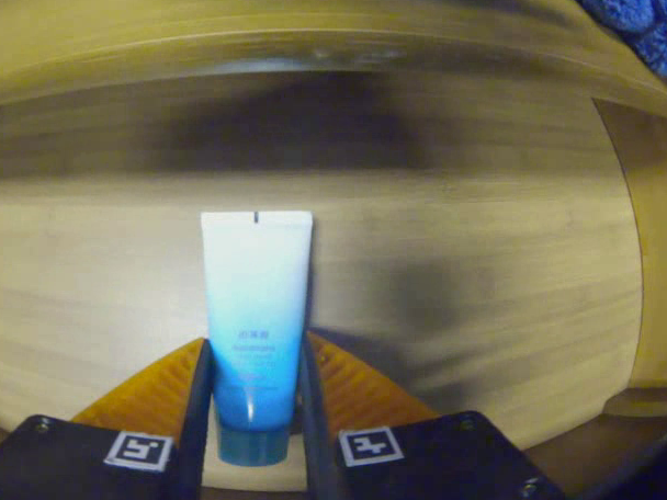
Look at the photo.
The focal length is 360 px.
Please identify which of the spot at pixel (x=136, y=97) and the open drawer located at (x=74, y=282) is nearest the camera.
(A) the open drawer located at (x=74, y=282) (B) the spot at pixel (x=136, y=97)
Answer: A
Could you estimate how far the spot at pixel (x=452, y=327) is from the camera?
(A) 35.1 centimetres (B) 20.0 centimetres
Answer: B
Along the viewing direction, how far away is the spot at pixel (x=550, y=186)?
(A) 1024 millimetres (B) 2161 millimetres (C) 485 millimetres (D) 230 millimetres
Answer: D
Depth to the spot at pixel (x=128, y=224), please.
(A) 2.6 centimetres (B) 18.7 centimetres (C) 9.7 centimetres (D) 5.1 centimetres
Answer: B
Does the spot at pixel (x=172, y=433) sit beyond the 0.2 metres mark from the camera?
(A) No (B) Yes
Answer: A
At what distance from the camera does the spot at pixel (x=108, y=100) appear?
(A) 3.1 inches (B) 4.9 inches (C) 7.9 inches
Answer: C
